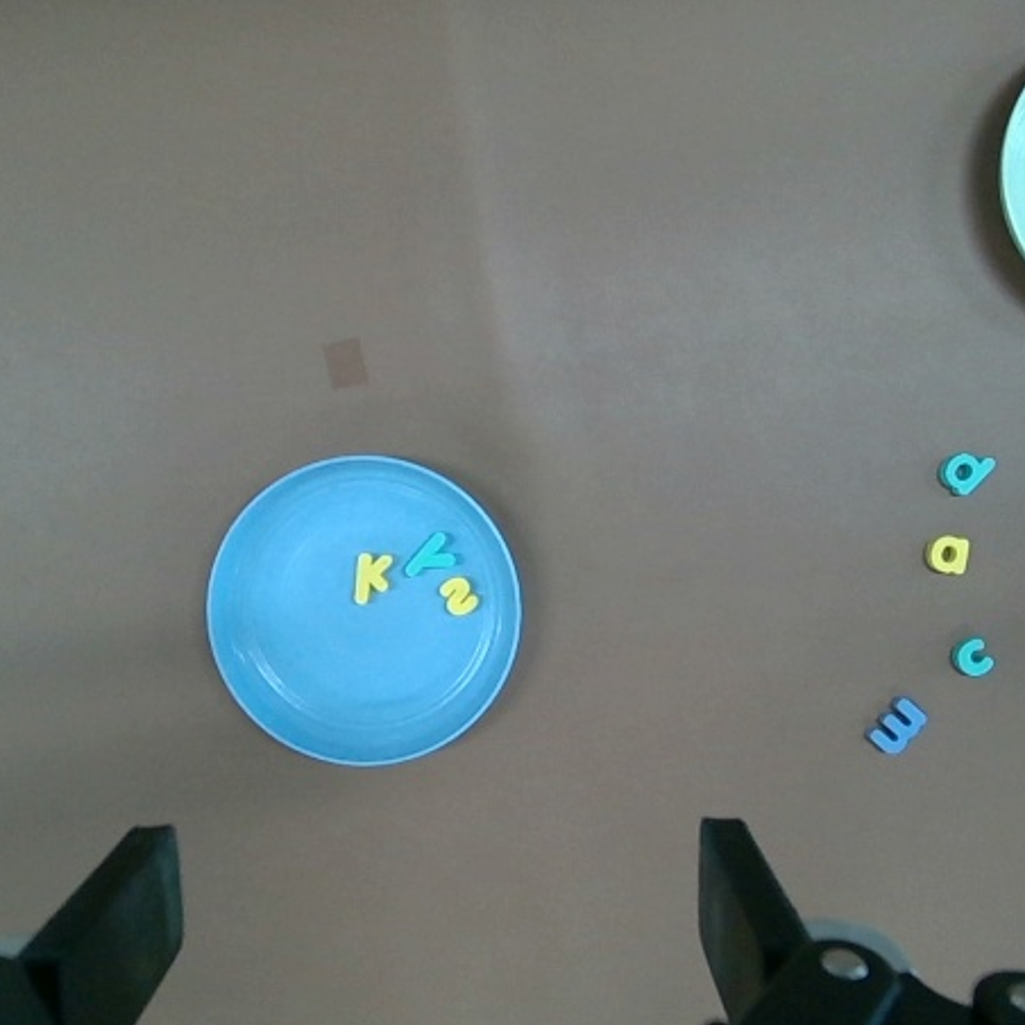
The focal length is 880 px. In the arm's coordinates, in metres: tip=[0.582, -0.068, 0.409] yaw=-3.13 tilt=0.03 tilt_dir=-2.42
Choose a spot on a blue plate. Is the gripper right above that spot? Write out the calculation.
Blue plate: pixel (373, 679)
Going straight down, the gripper lands at: (470, 559)
Offset right in the picture ≈ -0.066 m
Offset up in the picture ≈ -0.077 m
Picture right, in the arm's axes = (cos(yaw), sin(yaw)) = (cos(-3.13), sin(-3.13)) = (-1.000, -0.012)
Picture up, in the arm's axes = (-sin(yaw), cos(yaw)) = (0.012, -1.000)
Move = offset right × picture right + offset up × picture up = -0.066 × (-1.000, -0.012) + (-0.077) × (0.012, -1.000) = (0.065, 0.078) m
Goal = tip + move = (0.582, -0.068) + (0.065, 0.078) = (0.647, 0.010) m
Length of the move = √(0.065² + 0.078²) = 0.102 m
Lined up (within 0.02 m)? 0.102 ≥ 0.02, so no
